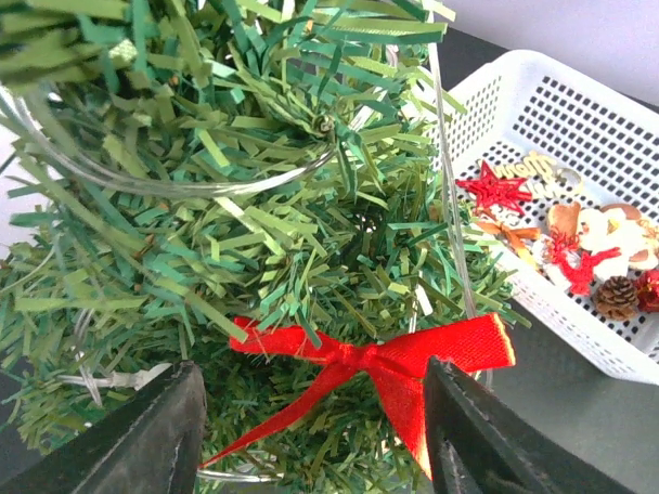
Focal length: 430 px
to line up with the gripper, the pine cone should go in the frame to the left.
The correct sideways move for the gripper to avoid the red bow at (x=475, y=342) is to the left.
the pine cone is the destination; in depth from the camera, the red bow goes farther
